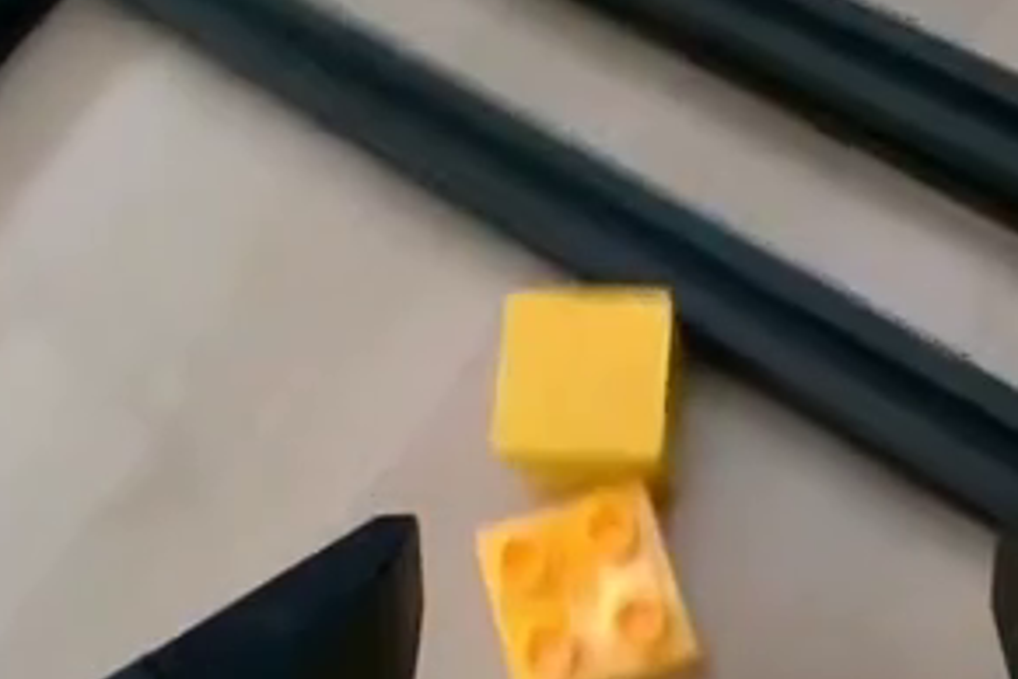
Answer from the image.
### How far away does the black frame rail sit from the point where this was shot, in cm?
24.3cm

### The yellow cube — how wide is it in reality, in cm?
3.2cm

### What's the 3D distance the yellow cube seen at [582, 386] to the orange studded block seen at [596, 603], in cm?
3.8cm

